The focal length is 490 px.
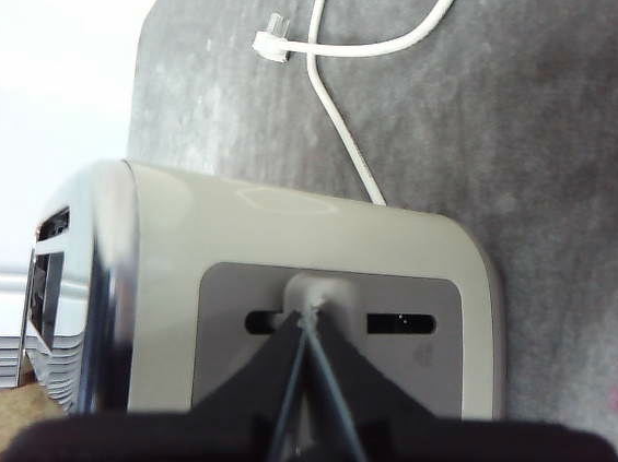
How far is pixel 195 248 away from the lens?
0.149 m

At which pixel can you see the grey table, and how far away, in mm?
(548, 129), 228 mm

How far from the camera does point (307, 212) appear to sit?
0.184m

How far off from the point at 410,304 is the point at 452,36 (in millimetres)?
177

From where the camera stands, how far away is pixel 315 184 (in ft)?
1.301

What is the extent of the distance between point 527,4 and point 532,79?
0.130ft

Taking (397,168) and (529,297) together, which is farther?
(397,168)

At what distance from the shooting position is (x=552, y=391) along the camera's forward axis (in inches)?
8.44

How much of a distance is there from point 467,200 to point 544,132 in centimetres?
5.1

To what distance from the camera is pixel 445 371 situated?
196 mm

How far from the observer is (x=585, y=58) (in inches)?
8.51

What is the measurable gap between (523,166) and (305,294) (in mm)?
144

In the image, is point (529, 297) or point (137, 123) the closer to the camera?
point (529, 297)

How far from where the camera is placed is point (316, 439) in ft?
0.366

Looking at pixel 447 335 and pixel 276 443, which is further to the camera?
pixel 447 335

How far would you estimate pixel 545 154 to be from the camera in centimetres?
22.8

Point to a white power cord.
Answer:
(342, 130)

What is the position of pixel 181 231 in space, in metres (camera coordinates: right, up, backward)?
(-0.038, 0.000, -0.149)

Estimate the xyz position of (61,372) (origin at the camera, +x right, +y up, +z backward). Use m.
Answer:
(-0.080, -0.046, -0.163)
